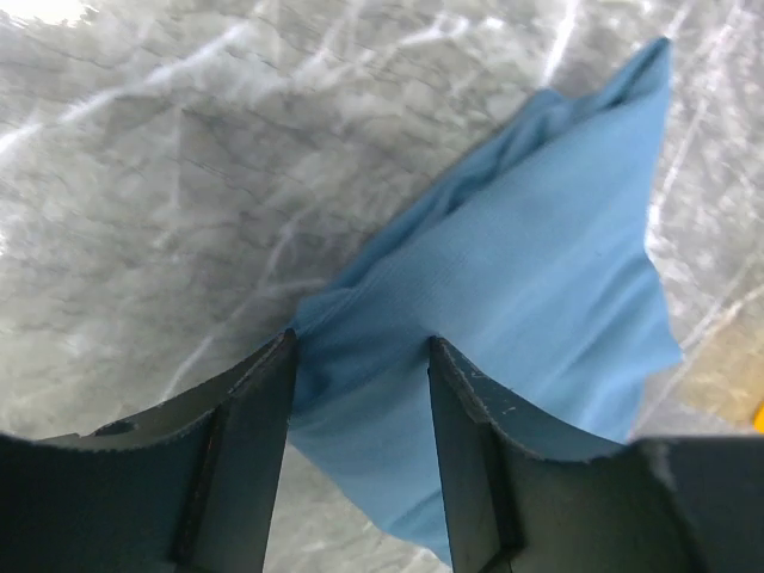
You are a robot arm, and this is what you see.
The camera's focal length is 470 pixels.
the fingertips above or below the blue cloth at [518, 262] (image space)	below
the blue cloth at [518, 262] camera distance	0.17 m
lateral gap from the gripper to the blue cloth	0.06 m right
